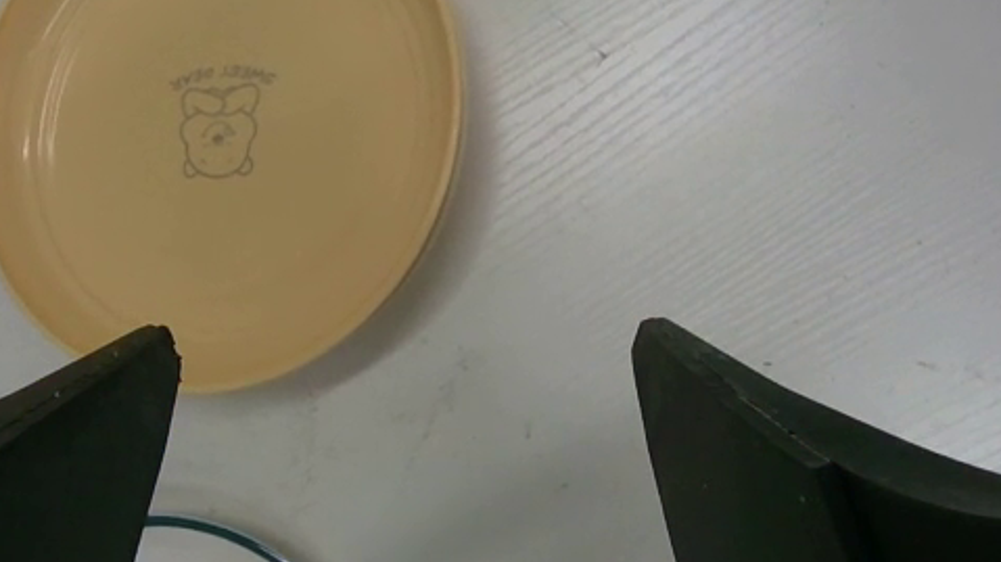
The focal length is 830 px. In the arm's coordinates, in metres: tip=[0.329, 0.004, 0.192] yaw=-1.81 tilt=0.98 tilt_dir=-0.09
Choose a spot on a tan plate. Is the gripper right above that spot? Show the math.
Tan plate: pixel (216, 111)
Where the gripper would land: (516, 321)
Gap right in the image ≈ -0.109 m
Gap up in the image ≈ 0.080 m
Image right, in the arm's axes = (cos(yaw), sin(yaw)) = (cos(-1.81), sin(-1.81)) = (-0.237, -0.972)
Image up, in the arm's axes = (-sin(yaw), cos(yaw)) = (0.972, -0.237)
Move = gap right × image right + gap up × image up = -0.109 × (-0.237, -0.972) + 0.080 × (0.972, -0.237) = (0.104, 0.087) m
New position = tip + move = (0.329, 0.004) + (0.104, 0.087) = (0.433, 0.091) m
Length of the move = √(0.104² + 0.087²) = 0.136 m
Lined up (within 0.02 m)? 0.136 ≥ 0.02, so no
